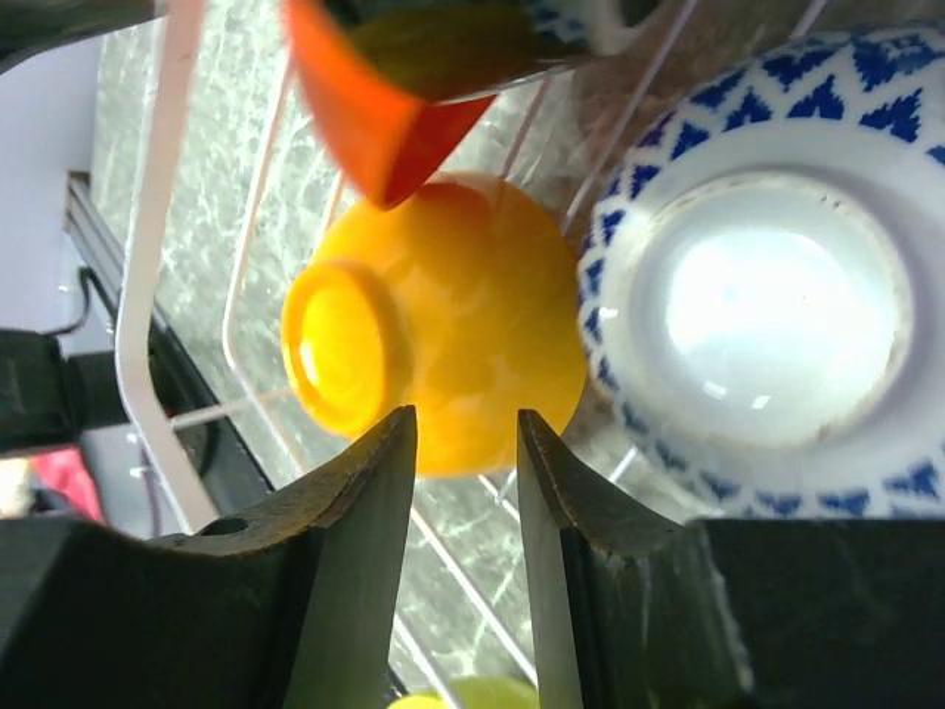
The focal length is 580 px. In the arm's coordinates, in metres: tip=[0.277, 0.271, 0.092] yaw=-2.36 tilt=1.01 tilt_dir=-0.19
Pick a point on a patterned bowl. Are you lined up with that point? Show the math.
Patterned bowl: pixel (762, 313)
Going straight down, the gripper lands at: (563, 399)
Error right in the image ≈ 0.071 m
Error up in the image ≈ 0.030 m
Image right, in the arm's axes = (cos(yaw), sin(yaw)) = (cos(-2.36), sin(-2.36)) = (-0.710, -0.704)
Image up, in the arm's axes = (-sin(yaw), cos(yaw)) = (0.704, -0.710)
Move = error right × image right + error up × image up = 0.071 × (-0.710, -0.704) + 0.030 × (0.704, -0.710) = (-0.029, -0.071) m
Goal = tip + move = (0.277, 0.271) + (-0.029, -0.071) = (0.248, 0.200) m
Distance to move = √((-0.029)² + (-0.071)²) = 0.077 m
Lined up (within 0.02 m)? 0.077 ≥ 0.02, so no
